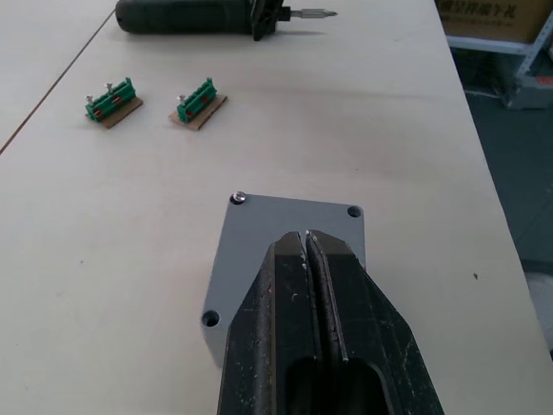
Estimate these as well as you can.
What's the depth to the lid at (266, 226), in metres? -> Looks like 0.184 metres.
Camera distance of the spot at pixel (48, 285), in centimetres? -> 22.6 centimetres or so.
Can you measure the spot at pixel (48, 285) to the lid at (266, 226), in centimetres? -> Somewhere around 14.8 centimetres.
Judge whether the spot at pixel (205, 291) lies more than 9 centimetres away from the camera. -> Yes
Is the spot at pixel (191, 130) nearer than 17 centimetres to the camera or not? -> No
